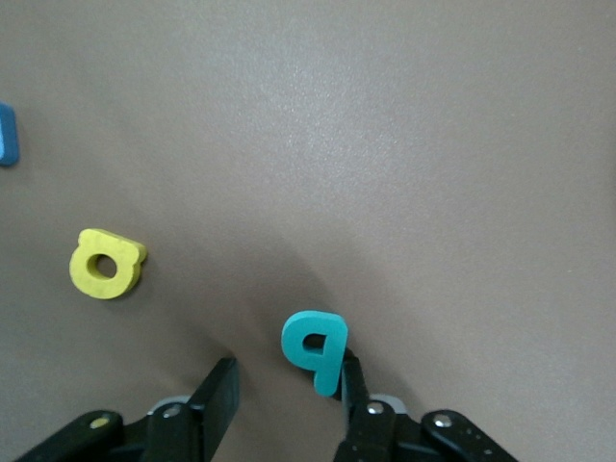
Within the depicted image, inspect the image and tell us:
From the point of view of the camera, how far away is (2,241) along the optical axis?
14.9 centimetres

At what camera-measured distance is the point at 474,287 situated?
0.154 meters

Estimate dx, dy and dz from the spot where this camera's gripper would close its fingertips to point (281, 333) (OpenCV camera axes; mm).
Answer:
(-2, -22, -11)

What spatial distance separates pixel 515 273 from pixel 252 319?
11.0 centimetres

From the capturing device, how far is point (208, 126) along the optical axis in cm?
14.8

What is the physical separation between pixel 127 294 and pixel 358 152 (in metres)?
0.110

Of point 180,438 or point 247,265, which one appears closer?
point 180,438

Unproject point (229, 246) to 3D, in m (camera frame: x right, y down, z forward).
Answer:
(-0.033, 0.005, 0.151)

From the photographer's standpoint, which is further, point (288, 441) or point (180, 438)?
point (288, 441)

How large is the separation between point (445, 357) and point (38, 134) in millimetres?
188

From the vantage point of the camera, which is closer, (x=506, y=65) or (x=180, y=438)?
(x=180, y=438)

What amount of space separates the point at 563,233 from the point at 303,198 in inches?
4.29

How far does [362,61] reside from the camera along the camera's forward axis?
14.8 cm

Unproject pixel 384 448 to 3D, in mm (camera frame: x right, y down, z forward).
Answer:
(18, 52, 90)

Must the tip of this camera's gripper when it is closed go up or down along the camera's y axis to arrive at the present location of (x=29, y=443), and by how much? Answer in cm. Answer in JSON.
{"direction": "down", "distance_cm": 2.4}

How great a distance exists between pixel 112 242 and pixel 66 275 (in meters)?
0.027

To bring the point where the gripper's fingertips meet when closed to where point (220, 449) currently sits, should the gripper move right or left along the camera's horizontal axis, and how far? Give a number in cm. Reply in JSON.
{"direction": "left", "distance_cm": 2.8}

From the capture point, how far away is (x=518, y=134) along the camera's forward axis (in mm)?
151

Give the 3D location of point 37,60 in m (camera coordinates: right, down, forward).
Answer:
(-0.108, -0.069, 0.146)

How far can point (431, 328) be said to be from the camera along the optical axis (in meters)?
0.155

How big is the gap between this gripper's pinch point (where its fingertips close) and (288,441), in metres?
0.026

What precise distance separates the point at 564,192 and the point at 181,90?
0.161 metres

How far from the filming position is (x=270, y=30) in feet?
0.481

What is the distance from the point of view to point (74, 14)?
145 millimetres

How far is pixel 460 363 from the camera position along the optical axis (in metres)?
0.156
